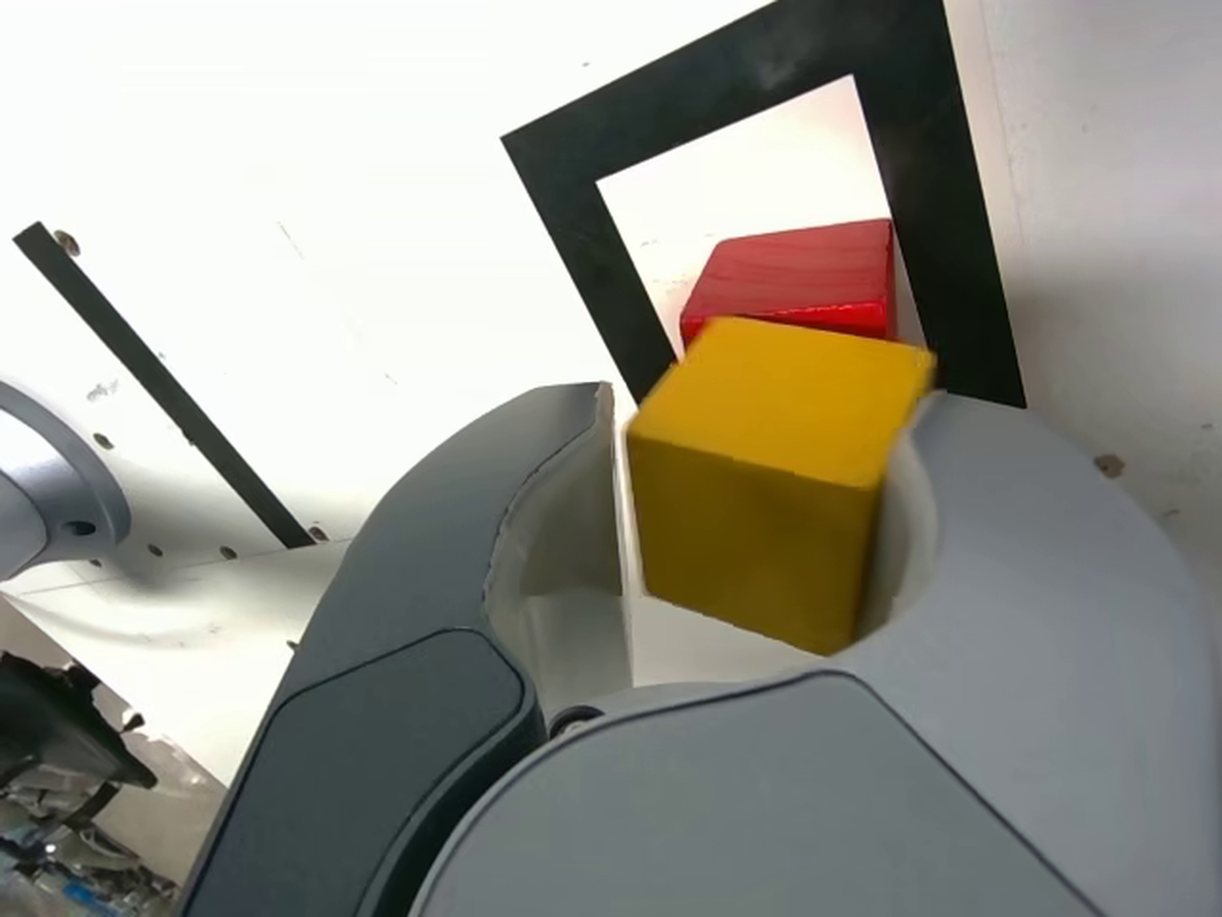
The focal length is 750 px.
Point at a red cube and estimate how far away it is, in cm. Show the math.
Position in the image: (825, 277)
Endpoints: (696, 285), (893, 279)
Apparent span = √((893 - 696)² + (285 - 279)²) = 197 px
True span ≈ 3.9 cm
Distance from the camera = focal length × true span / apparent span = 750 × 3.9 / 197 = 14.8 cm
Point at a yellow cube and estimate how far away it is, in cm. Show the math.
Position in the image: (760, 440)
Endpoints: (629, 429), (876, 503)
Apparent span = √((876 - 629)² + (503 - 429)²) = 258 px
True span ≈ 3.6 cm
Distance from the camera = focal length × true span / apparent span = 750 × 3.6 / 258 = 10.5 cm
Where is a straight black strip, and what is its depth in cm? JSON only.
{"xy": [35, 243], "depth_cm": 25.4}
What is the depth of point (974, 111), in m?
0.147
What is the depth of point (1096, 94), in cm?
13.9
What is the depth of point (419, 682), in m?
0.070
